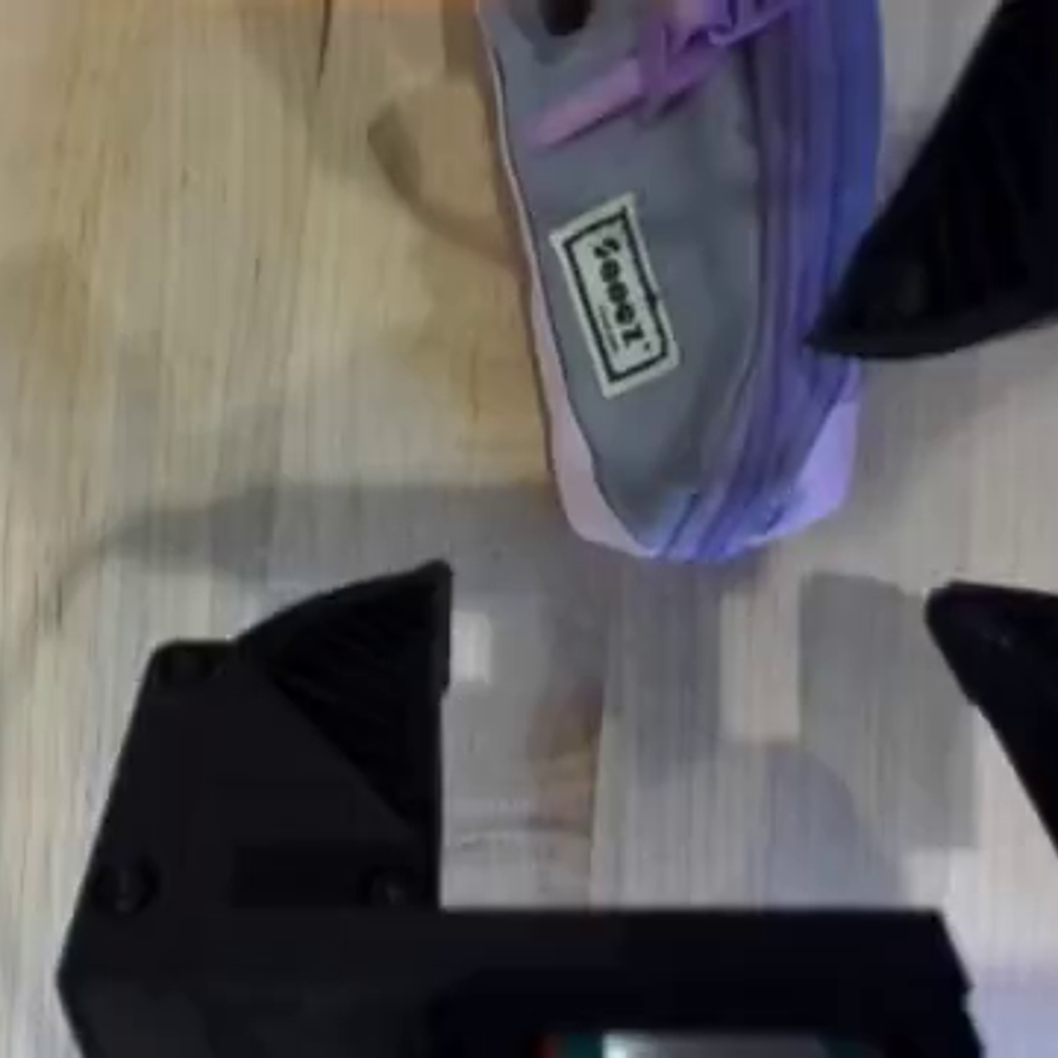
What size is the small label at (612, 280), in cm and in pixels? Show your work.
Real size ≈ 3.9 cm
Edge pixels: (590, 213), (646, 381)
Apparent size = √((646 - 590)² + (381 - 213)²) = 177 px
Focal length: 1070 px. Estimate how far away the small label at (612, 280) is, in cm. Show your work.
Distance from the camera = focal length · real size / apparent size = 1070 · 3.9 / 177 = 23.6 cm
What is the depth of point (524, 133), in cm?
24.5
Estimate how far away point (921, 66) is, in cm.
29.1
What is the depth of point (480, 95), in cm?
29.3
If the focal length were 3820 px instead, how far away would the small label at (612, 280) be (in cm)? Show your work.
Distance from the camera = focal length · real size / apparent size = 3820 · 3.9 / 177 = 84.2 cm
